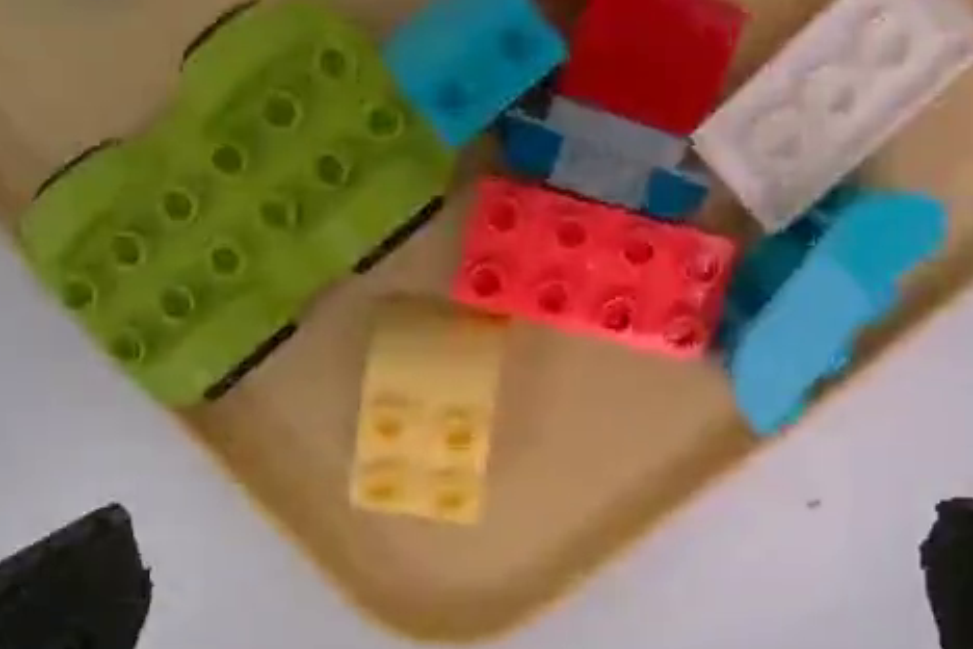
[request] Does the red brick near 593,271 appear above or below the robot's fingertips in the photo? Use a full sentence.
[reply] In the photo, the red brick near 593,271 is above the robot's fingertips.
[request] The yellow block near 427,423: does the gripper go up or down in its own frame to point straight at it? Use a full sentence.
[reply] For pointing at the yellow block near 427,423, the required vertical shift in the end effector's frame is down.
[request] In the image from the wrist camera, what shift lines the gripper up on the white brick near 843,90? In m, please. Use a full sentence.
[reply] The alignment correction needed for the white brick near 843,90 in the gripper's own frame is 0.070 m to the right and 0.025 m up.
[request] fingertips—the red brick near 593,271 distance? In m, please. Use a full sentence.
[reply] The red brick near 593,271 is located 0.106 m from the end effector's fingertips.
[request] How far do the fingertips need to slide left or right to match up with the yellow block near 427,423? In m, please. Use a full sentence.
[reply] Laterally, the yellow block near 427,423 lies away from the gripper tips by 0.026 m to the left.
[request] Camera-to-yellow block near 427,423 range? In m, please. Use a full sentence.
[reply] The range from the camera to the yellow block near 427,423 is 0.195 m.
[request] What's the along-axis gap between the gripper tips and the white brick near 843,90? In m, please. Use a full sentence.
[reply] The axial distance from the jaws to the white brick near 843,90 is 0.113 m.
